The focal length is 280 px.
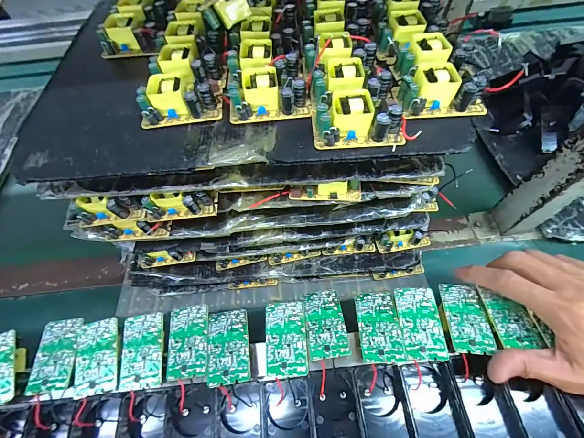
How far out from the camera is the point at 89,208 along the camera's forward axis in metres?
0.247

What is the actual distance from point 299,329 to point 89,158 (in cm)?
22.6

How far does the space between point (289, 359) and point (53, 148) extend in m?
0.262

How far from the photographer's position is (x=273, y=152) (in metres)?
0.204

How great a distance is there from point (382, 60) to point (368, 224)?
153 mm

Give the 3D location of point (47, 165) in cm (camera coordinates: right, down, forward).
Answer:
(-18.8, -4.1, 21.7)

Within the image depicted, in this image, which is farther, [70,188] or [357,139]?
[70,188]

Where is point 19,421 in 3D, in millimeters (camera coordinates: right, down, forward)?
(-263, 196, 273)

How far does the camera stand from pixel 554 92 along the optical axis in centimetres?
46.5

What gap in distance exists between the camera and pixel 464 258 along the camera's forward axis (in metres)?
0.374

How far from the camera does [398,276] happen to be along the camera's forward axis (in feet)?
1.162

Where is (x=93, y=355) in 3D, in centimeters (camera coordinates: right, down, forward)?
(-18.6, 12.8, 26.5)

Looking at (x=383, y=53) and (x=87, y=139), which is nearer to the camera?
(x=87, y=139)

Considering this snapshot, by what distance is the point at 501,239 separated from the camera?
0.384 meters

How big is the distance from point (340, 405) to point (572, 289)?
0.218m

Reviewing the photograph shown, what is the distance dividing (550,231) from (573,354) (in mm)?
213

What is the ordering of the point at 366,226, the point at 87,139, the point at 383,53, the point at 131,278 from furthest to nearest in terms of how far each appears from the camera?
1. the point at 131,278
2. the point at 366,226
3. the point at 383,53
4. the point at 87,139

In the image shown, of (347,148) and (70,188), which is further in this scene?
(70,188)

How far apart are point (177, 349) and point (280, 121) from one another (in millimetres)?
227

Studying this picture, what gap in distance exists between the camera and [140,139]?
22.2cm

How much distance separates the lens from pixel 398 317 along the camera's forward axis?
26.5 cm

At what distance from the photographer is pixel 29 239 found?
0.566m

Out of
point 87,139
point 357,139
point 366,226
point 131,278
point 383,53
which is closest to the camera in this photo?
point 357,139
